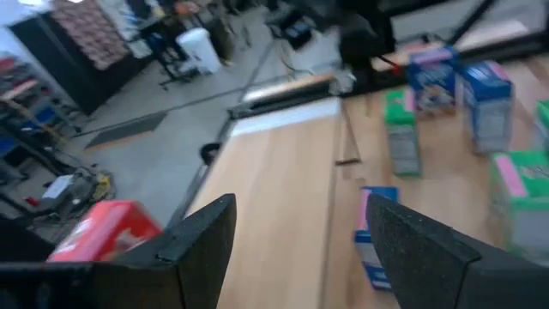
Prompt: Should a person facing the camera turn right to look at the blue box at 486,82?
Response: no

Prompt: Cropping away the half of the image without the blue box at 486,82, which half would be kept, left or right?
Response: right

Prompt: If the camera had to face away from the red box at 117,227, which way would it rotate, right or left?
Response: right

